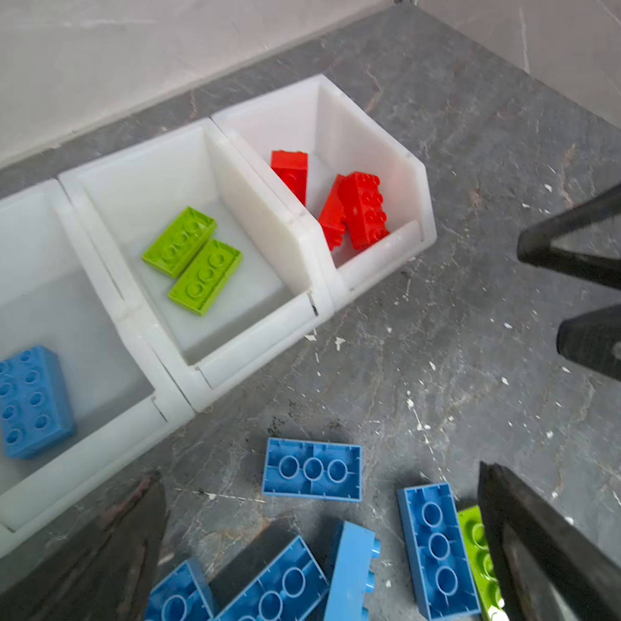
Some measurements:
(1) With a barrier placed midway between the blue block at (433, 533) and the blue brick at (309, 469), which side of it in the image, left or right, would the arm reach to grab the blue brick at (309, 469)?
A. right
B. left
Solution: B
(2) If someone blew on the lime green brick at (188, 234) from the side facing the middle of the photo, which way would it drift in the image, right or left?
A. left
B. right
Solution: A
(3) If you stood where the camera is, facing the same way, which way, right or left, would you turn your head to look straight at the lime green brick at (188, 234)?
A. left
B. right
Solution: A
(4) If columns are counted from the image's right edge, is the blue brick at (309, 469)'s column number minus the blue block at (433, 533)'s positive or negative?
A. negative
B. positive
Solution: B
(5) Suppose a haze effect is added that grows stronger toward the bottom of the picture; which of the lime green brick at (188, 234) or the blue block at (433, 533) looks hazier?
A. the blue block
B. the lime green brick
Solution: A
